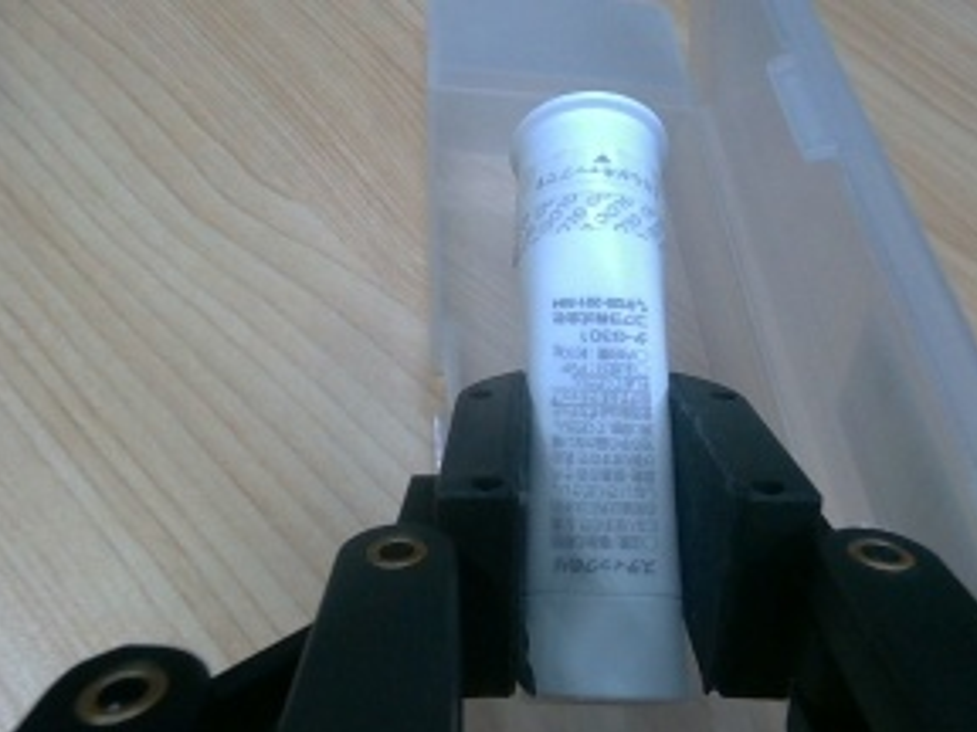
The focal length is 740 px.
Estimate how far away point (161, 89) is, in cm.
19.8
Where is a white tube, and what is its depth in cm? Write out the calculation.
Location: (591, 320)
Endpoints: (529, 400), (665, 394)
Apparent span = √((665 − 529)² + (400 − 394)²) = 136 px
Real span ≈ 1.8 cm
Depth = focal length × real span ÷ apparent span = 740 × 1.8 ÷ 136 = 9.8 cm
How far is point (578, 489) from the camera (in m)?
0.093
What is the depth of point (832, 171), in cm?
9.3
